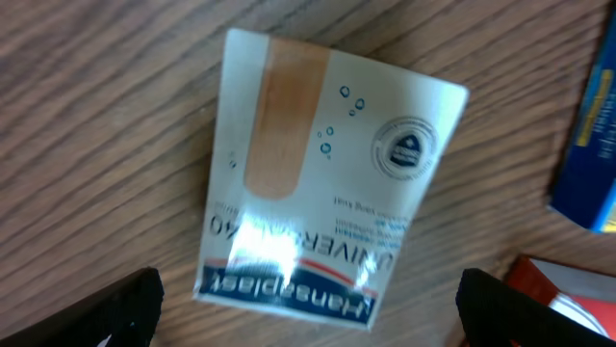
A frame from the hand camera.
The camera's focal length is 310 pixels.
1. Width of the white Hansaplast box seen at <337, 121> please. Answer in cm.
About 7.5 centimeters across.
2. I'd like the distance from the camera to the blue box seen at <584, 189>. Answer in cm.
It's 13.4 centimeters away.
